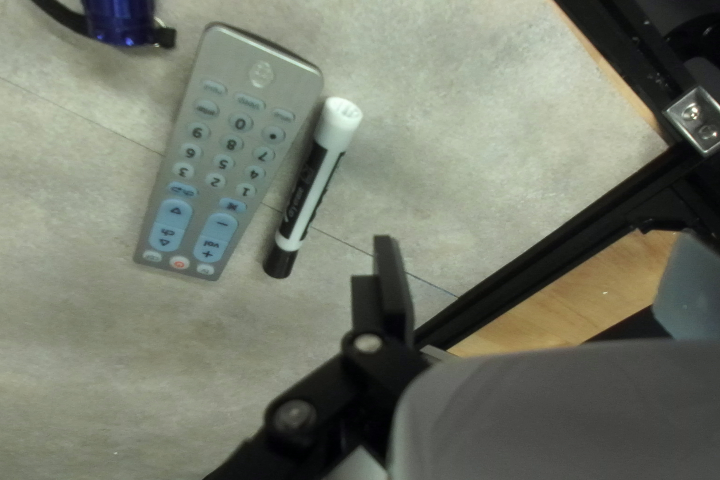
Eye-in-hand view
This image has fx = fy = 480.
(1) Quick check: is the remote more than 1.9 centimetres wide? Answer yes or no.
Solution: yes
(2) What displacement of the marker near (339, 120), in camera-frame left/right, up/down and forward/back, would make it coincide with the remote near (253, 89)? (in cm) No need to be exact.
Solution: left by 3 centimetres; up by 1 centimetre; back by 3 centimetres
